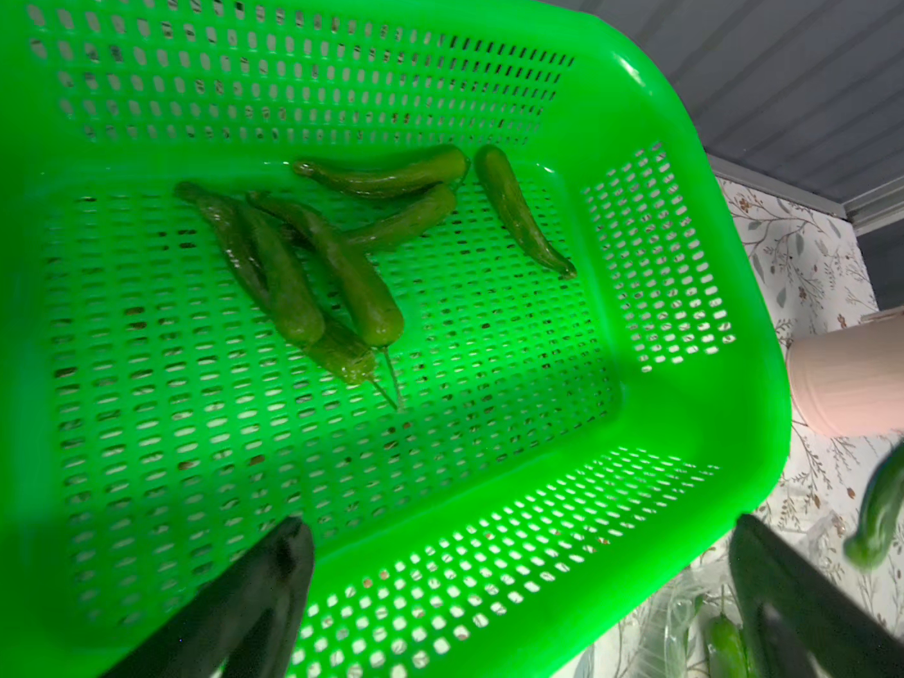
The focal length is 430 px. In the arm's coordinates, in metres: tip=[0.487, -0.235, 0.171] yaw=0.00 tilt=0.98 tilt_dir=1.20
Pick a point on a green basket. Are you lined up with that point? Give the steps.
Green basket: at (129, 53)
Where the gripper would land, going straight down: (374, 515)
Gap right in the picture ≈ -0.129 m
Gap up in the picture ≈ 0.158 m
Picture right, in the arm's axes = (cos(yaw), sin(yaw)) = (cos(0.00), sin(0.00)) = (1.000, 0.000)
Picture up, in the arm's axes = (-sin(yaw), cos(yaw)) = (0.000, 1.000)
Move = gap right × picture right + gap up × picture up = -0.129 × (1.000, 0.000) + 0.158 × (0.000, 1.000) = (-0.129, 0.158) m
New position = tip + move = (0.487, -0.235) + (-0.129, 0.158) = (0.358, -0.077) m
Length of the move = √((-0.129)² + 0.158²) = 0.204 m
Lined up (within 0.02 m)? 0.204 ≥ 0.02, so no
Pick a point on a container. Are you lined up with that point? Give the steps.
Container: at (870, 379)
Where the gripper would land, going straight down: (374, 515)
Gap right in the picture ≈ 0.372 m
Gap up in the picture ≈ 0.090 m
Picture right, in the arm's axes = (cos(yaw), sin(yaw)) = (cos(0.00), sin(0.00)) = (1.000, 0.000)
Picture up, in the arm's axes = (-sin(yaw), cos(yaw)) = (0.000, 1.000)
Move = gap right × picture right + gap up × picture up = 0.372 × (1.000, 0.000) + 0.090 × (0.000, 1.000) = (0.372, 0.090) m
New position = tip + move = (0.487, -0.235) + (0.372, 0.090) = (0.859, -0.145) m
Length of the move = √(0.372² + 0.090²) = 0.383 m
Lined up (within 0.02 m)? 0.383 ≥ 0.02, so no
